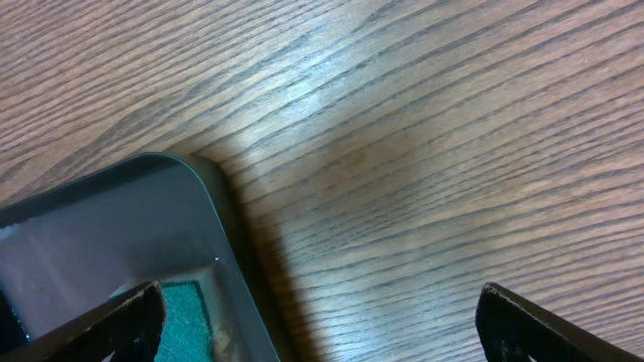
Could you figure out which of the point at (290, 228) and the point at (119, 333) is farther away?
1) the point at (119, 333)
2) the point at (290, 228)
2) the point at (290, 228)
For this image, determine the depth of the point at (382, 122).
1) 36.1 centimeters
2) 17.6 centimeters
2) 17.6 centimeters
How far does the point at (449, 243) lie from the point of view of this shot?
1) 11.0 centimeters
2) 6.5 centimeters
3) 18.8 centimeters
3) 18.8 centimeters
What's the z-distance of the point at (248, 263) from the camera?
1) 27.4 centimeters
2) 17.6 centimeters
2) 17.6 centimeters
